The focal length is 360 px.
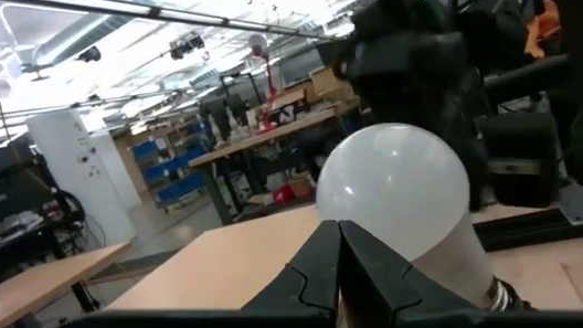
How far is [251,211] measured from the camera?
9.970 ft

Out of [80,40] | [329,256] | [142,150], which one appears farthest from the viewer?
[142,150]

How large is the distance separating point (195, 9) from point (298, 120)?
2488 mm

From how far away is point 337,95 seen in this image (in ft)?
8.032

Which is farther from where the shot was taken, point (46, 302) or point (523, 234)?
point (46, 302)

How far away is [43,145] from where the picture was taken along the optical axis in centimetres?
418.3

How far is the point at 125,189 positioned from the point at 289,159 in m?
3.154

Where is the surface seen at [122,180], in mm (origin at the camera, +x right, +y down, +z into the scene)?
(-2397, 238, 5142)

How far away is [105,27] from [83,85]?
3.756ft

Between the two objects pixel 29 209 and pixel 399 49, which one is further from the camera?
pixel 29 209

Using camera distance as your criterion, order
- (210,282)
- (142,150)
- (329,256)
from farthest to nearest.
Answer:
(142,150), (210,282), (329,256)

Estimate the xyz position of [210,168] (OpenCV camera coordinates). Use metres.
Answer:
(-0.633, 0.036, 2.833)

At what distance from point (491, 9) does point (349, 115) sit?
83.79 inches

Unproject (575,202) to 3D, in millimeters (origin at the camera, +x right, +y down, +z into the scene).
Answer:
(453, 61, 544)

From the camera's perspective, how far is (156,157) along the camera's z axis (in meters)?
5.573

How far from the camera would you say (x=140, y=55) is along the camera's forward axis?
507.8 cm

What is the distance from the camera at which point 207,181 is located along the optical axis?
9.290 ft

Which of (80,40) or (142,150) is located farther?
(142,150)

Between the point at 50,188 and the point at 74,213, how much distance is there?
0.633ft

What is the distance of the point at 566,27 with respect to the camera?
45.4 cm

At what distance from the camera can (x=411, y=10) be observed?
0.260 metres

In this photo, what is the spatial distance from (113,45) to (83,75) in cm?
56.1

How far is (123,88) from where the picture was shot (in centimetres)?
522.9
